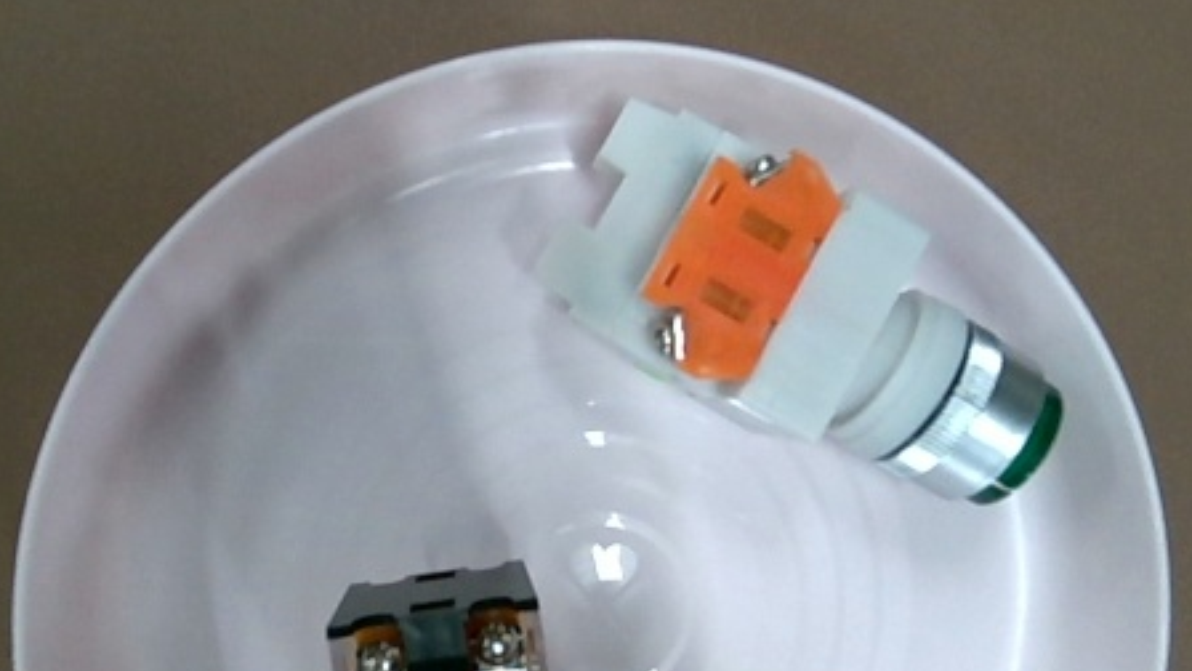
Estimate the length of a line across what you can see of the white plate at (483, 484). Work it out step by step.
Physical size: about 17.8 cm
Edge pixels: (43, 454), (1161, 532)
Apparent size = sqrt((1161 - 43)^2 + (532 - 454)^2) = 1121 px
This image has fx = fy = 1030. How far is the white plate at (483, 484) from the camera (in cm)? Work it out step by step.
Distance from the camera = focal length * physical size / apparent size = 1030 * 17.8 / 1121 = 16.4 cm
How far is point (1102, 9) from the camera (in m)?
0.18
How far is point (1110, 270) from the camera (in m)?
0.18
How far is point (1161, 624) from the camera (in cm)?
16.7
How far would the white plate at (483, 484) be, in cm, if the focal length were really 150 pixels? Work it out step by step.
Distance from the camera = focal length * physical size / apparent size = 150 * 17.8 / 1121 = 2.4 cm
